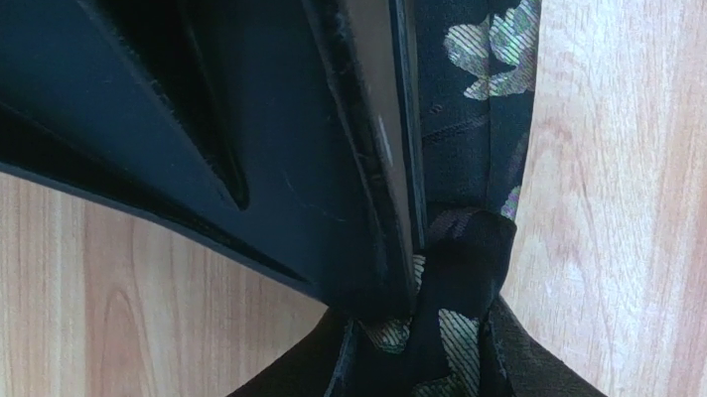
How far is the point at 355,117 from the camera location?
69mm

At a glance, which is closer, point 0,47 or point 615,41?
point 0,47

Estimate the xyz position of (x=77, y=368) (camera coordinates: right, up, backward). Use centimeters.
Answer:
(-6.7, -4.2, -16.4)

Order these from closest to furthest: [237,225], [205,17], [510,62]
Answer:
1. [205,17]
2. [237,225]
3. [510,62]

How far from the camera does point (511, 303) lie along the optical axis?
15.1cm

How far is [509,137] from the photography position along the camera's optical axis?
0.133 meters

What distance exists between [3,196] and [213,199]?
90mm

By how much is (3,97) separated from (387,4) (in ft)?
0.161

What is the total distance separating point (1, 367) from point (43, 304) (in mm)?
20

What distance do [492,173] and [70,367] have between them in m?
0.113

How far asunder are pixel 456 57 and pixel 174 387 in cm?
10.4

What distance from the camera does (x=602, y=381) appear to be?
0.151 meters

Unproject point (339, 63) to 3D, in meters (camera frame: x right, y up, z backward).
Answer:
(-0.001, 0.013, -0.061)

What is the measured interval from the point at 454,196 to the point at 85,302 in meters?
0.093

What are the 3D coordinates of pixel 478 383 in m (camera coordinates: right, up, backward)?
(0.022, -0.033, -0.111)

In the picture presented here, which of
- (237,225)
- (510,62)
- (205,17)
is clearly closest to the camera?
(205,17)

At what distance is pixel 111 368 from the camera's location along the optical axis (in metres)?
0.163

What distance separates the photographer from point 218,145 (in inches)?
3.35

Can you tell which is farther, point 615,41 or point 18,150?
point 615,41

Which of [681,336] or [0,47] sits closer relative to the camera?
[0,47]

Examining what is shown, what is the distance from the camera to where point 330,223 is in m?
0.094

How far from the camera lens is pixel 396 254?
0.319 ft

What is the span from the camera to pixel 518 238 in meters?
0.148
